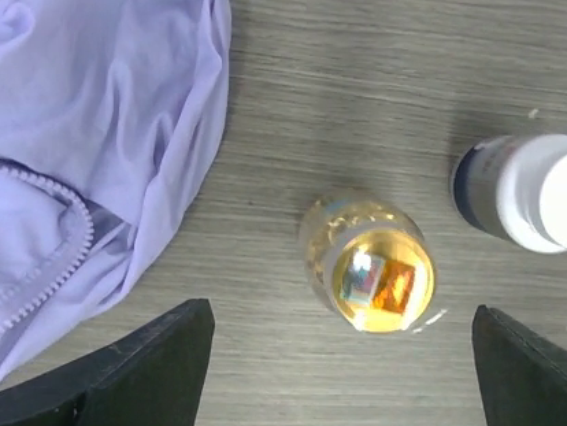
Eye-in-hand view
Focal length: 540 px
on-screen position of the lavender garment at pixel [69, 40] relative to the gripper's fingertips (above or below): Above
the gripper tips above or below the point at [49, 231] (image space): Below
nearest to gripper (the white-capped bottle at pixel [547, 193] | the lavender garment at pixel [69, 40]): The white-capped bottle
